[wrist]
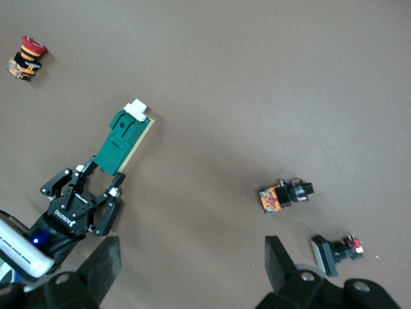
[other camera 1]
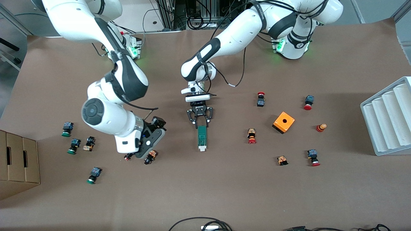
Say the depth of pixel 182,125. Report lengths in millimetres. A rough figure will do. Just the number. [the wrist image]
423
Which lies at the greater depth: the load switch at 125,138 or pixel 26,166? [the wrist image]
pixel 26,166
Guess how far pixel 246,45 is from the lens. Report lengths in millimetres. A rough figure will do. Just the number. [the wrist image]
392
